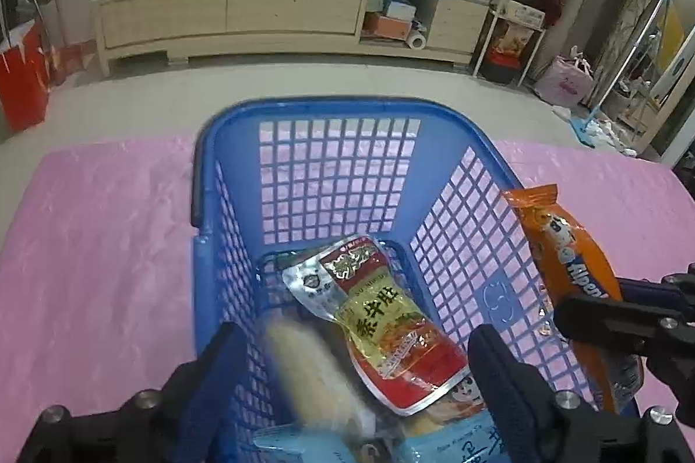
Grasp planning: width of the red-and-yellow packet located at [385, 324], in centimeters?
approx. 5.4 centimeters
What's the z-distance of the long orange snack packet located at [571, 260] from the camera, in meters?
approx. 0.115 meters
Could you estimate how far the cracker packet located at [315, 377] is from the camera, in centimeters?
approx. 18.1 centimeters
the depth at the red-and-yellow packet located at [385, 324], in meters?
approx. 0.226 meters
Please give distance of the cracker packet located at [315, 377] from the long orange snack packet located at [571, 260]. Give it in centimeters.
approx. 13.9 centimeters
